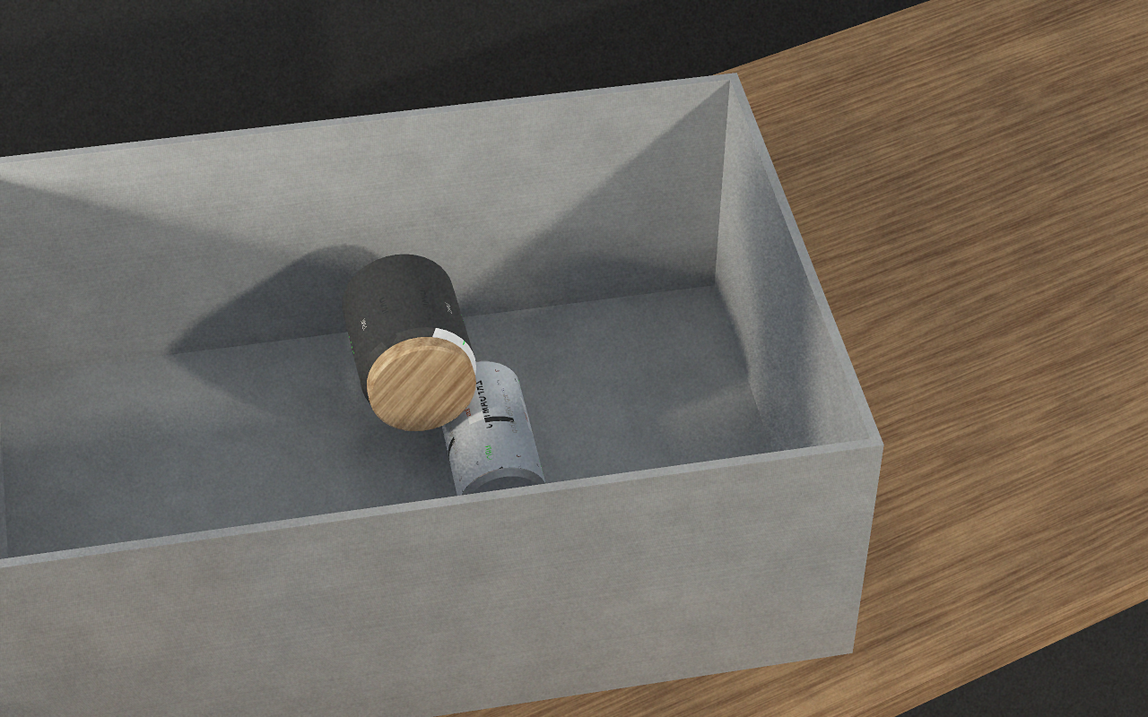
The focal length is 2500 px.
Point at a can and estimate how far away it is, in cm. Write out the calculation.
Position in the image: (493, 436)
Opposite edges: (444, 437), (528, 418)
Apparent size = √((528 - 444)² + (437 - 418)²) = 86 px
True size ≈ 6.5 cm
Distance from the camera = focal length · true size / apparent size = 2500 · 6.5 / 86 = 189.0 cm
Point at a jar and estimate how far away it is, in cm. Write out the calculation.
Position in the image: (409, 342)
Opposite edges: (389, 256), (432, 428)
Apparent size = √((432 - 389)² + (428 - 256)²) = 177 px
True size ≈ 13.8 cm
Distance from the camera = focal length · true size / apparent size = 2500 · 13.8 / 177 = 194.9 cm
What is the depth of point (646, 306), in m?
2.057
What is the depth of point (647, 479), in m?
1.629
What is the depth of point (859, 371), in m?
2.011
